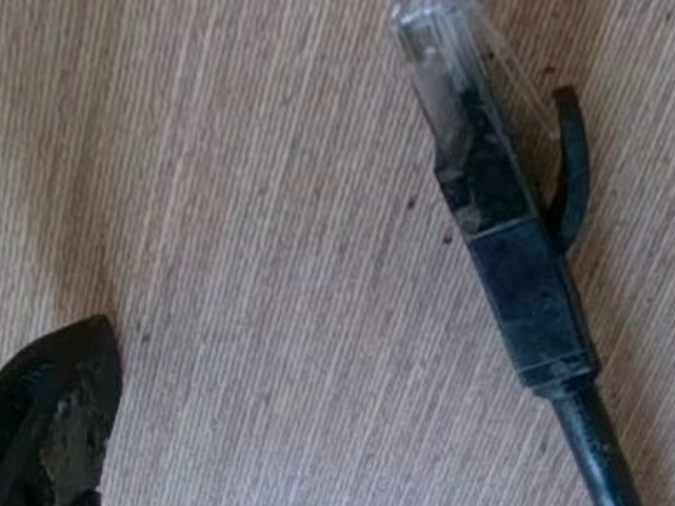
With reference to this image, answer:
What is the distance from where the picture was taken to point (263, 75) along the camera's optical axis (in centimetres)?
12.2

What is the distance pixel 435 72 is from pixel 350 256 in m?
0.03

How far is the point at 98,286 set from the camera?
13.3 cm

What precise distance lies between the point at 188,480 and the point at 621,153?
0.07 metres

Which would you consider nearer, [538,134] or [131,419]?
[538,134]

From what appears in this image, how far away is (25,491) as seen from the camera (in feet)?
0.31

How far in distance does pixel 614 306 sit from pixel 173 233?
0.165 feet

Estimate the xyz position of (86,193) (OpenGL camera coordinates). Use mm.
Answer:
(-27, 6, -129)

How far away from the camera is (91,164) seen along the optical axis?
0.13 m

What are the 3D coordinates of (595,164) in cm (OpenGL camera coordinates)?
(2.8, 0.9, -12.2)

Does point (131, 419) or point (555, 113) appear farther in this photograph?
point (131, 419)

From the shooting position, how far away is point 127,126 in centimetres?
12.6

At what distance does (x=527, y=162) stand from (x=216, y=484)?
5.7 centimetres

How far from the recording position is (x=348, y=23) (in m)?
0.12

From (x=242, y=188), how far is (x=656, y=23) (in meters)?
0.05

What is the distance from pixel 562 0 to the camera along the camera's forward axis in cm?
11.7

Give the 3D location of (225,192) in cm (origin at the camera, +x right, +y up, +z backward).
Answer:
(-1.2, 0.6, -12.7)

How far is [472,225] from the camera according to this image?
0.381 ft

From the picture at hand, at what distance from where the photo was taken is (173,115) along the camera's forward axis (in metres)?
0.12

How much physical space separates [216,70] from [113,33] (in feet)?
0.04
